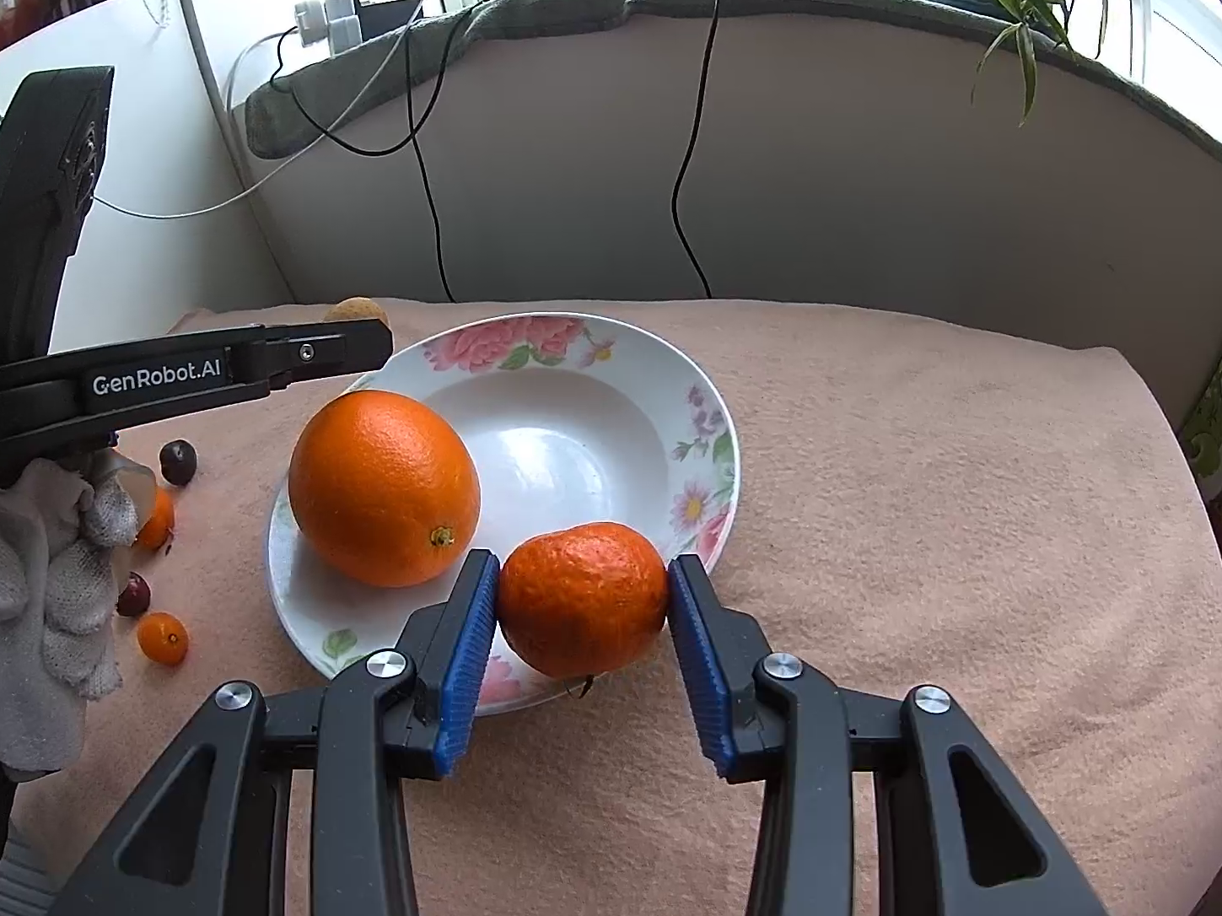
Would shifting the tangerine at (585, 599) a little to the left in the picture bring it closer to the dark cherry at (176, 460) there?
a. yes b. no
a
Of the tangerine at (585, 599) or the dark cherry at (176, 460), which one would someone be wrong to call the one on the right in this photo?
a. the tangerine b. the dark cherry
b
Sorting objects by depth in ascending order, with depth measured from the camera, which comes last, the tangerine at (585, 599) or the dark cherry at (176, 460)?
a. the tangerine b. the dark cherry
b
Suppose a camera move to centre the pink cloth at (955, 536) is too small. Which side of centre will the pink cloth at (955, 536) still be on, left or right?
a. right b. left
a
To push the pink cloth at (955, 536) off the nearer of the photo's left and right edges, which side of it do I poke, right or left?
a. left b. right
a
